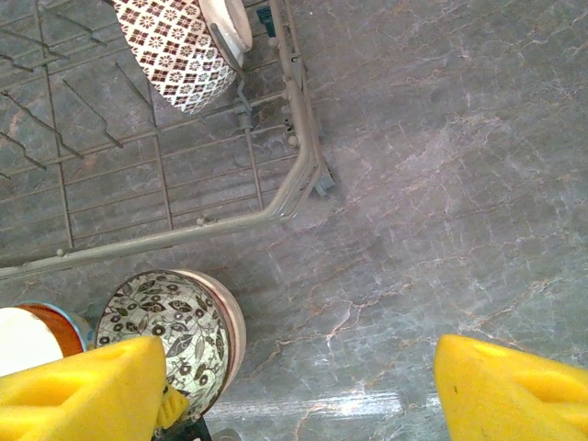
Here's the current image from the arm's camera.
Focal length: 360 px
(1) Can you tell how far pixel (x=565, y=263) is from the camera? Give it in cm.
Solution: Roughly 29.5 cm.
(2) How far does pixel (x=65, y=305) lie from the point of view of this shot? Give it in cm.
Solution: Roughly 38.2 cm.
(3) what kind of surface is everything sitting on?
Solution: A grey surface with a veined, marble-like pattern.
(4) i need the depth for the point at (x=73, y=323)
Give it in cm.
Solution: Roughly 32.0 cm.
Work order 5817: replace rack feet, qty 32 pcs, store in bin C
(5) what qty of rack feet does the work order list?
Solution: It lists 32 pcs.
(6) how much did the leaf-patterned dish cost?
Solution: Can't tell from the photo.
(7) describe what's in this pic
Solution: A wrist-camera view with yellow gripper fingers at the bottom edge, a wire dish rack holding a brown-and-white patterned piece, and a leaf-patterned round dish on a grey marbled surface.
